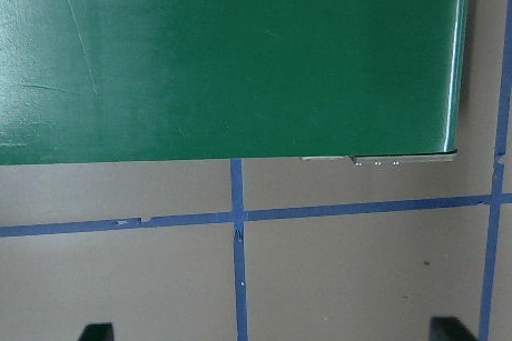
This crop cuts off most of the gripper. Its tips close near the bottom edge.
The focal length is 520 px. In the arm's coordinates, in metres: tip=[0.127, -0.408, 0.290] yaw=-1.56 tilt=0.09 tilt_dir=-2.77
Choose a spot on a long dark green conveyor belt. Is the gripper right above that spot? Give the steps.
Long dark green conveyor belt: pixel (23, 56)
Spot straight below the gripper: (233, 144)
Error right in the image ~ -0.146 m
Error up in the image ~ 0.083 m
Image right, in the arm's axes = (cos(yaw), sin(yaw)) = (cos(-1.56), sin(-1.56)) = (0.011, -1.000)
Image up, in the arm's axes = (-sin(yaw), cos(yaw)) = (1.000, 0.011)
Move = error right * image right + error up * image up = -0.146 * (0.011, -1.000) + 0.083 * (1.000, 0.011) = (0.081, 0.147) m
Goal = tip + move = (0.127, -0.408) + (0.081, 0.147) = (0.208, -0.261) m
Length of the move = sqrt(0.081**2 + 0.147**2) = 0.168 m
Lined up (within 0.02 m)? 0.168 >= 0.02, so no
